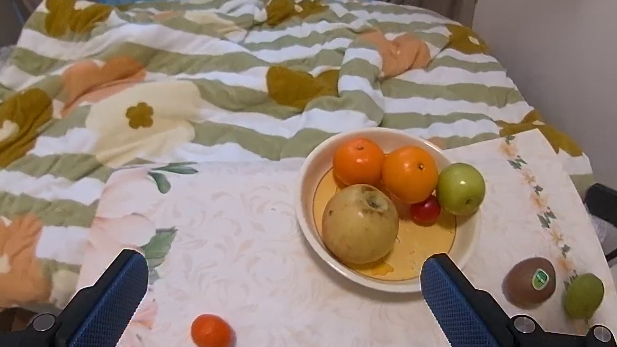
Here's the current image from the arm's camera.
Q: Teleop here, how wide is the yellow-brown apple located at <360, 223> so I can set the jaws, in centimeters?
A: 7.1 centimeters.
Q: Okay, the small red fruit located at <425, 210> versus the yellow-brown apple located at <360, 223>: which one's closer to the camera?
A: The yellow-brown apple.
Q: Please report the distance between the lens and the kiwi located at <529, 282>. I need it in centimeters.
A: 24.3 centimeters.
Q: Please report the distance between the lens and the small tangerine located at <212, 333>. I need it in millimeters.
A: 232 millimeters.
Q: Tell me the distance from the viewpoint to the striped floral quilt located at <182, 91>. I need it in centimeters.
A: 71.0 centimeters.
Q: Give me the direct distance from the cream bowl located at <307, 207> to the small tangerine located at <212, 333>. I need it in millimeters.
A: 154 millimeters.
